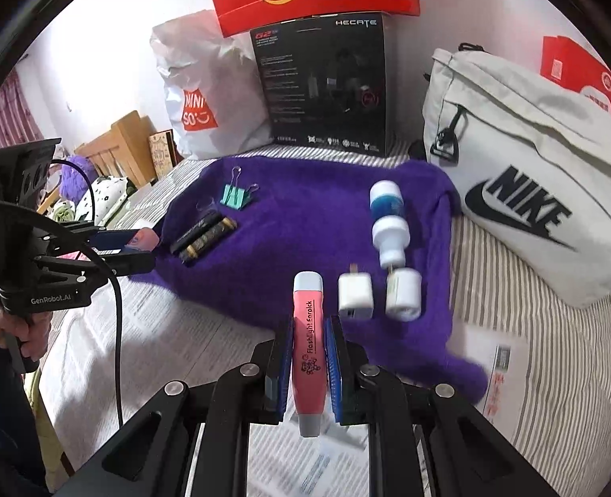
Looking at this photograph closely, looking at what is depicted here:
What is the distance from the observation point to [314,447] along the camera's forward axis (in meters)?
0.13

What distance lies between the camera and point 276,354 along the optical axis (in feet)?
0.28

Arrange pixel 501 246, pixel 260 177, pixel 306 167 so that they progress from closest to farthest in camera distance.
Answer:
pixel 501 246, pixel 306 167, pixel 260 177

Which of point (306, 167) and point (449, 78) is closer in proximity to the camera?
point (449, 78)

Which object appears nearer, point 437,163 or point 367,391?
point 367,391

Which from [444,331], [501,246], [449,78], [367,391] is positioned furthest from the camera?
[501,246]

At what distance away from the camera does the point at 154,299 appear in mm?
244

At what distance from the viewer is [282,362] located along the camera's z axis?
8.3cm

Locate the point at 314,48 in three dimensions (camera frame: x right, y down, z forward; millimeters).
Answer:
(10, -288, 266)

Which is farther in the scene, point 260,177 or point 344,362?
point 260,177

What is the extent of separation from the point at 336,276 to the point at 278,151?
296mm

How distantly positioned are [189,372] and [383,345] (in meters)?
0.17

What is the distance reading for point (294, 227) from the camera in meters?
0.27

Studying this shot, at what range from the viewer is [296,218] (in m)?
0.28

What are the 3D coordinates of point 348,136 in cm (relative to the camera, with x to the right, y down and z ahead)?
(6.9, -18.1, 36.3)

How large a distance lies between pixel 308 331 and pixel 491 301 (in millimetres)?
188

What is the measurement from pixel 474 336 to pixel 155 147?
3.291ft

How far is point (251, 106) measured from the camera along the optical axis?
0.38m

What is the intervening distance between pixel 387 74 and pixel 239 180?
266 millimetres

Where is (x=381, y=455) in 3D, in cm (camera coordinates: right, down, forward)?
(1.8, 4.9, 4.1)

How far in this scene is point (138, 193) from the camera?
0.66m

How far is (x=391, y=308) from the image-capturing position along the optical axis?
0.17 m

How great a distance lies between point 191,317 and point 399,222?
22.0 centimetres
